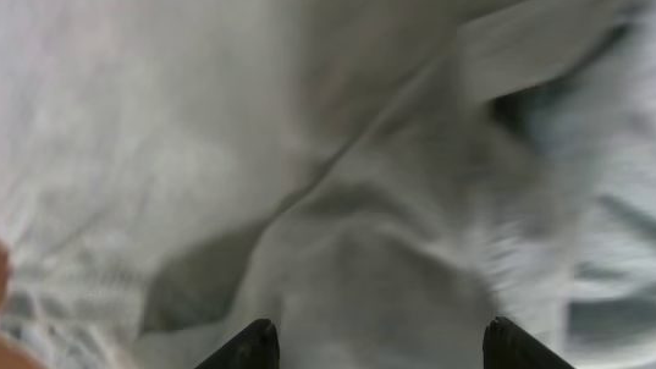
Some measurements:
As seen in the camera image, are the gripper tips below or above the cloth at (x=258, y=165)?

below

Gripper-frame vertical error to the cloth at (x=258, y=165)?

up 0.022 m

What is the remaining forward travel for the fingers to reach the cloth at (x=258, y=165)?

about 0.057 m

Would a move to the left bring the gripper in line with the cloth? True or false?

true

